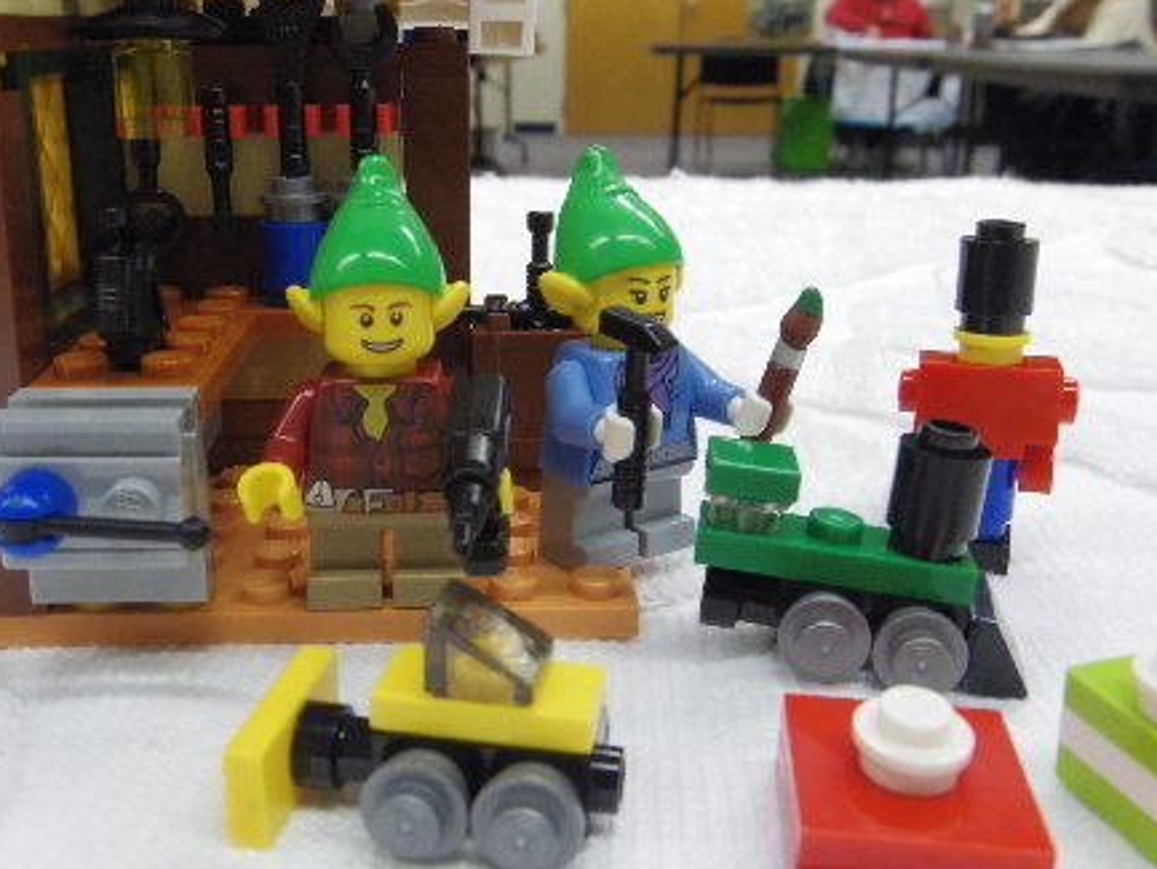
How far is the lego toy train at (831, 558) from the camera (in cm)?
11.2
